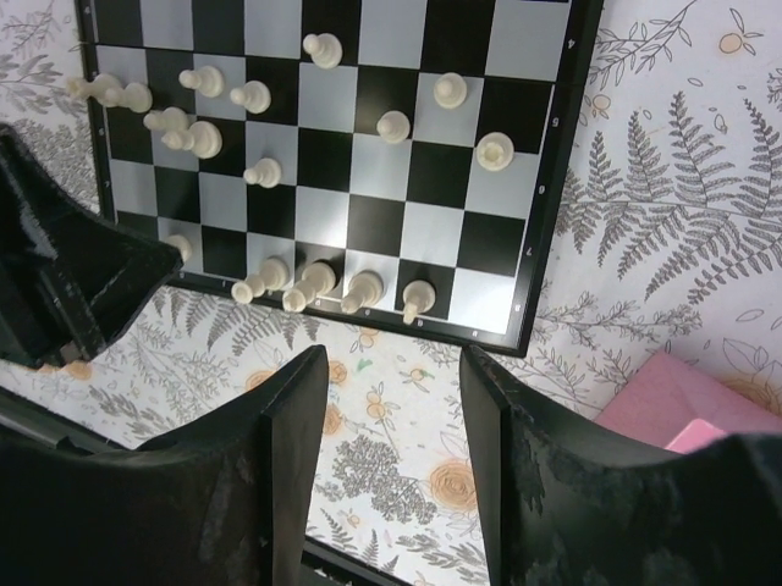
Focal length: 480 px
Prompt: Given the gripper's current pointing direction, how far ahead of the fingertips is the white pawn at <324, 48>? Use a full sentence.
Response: The along-axis distance from the fingertips to the white pawn at <324, 48> works out to 15.6 cm.

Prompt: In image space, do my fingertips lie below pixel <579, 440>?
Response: No.

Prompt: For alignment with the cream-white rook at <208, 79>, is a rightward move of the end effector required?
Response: no

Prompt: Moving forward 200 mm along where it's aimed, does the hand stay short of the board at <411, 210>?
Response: no

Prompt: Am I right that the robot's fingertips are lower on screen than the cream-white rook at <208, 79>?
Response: Yes.

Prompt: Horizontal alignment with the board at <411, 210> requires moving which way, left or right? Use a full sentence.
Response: The lateral correction needed for the board at <411, 210> is to the right.

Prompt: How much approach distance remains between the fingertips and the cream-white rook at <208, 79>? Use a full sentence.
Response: Measured along the approach axis, the fingertips are short of the cream-white rook at <208, 79> by 17.0 cm.

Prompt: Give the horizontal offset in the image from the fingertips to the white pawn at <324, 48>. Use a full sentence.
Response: I need to move sideways to line up with the white pawn at <324, 48>, and the move is 3.2 cm to the left.

